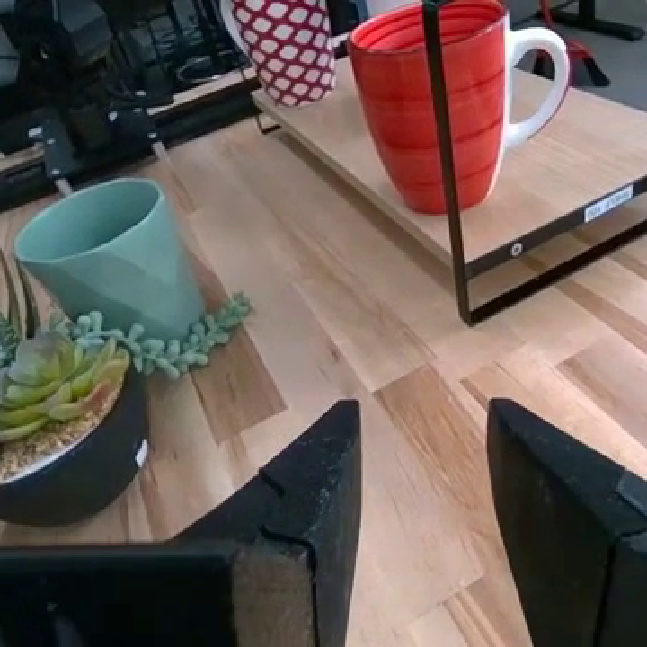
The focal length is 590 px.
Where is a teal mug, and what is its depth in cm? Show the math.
Position in the image: (101, 250)
Edges: (50, 294), (181, 244)
Size in pixels = √((181 − 50)² + (294 − 244)²) = 140 px
Real size ≈ 7.7 cm
Depth = focal length × real size ÷ size in pixels = 590 × 7.7 ÷ 140 = 32.5 cm
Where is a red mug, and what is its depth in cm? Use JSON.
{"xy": [484, 47], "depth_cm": 28.9}
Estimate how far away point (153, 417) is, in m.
0.344
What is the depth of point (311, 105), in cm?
54.9
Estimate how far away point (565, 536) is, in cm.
7.2
